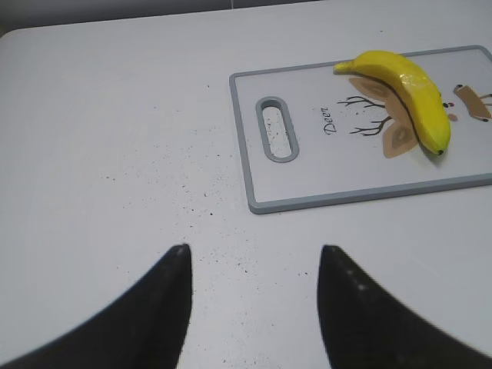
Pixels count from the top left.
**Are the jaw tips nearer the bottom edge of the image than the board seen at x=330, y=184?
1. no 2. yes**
2

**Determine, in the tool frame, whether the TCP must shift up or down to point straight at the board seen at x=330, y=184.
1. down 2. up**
1

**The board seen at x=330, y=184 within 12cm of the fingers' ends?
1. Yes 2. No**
2

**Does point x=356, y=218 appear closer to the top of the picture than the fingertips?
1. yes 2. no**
1

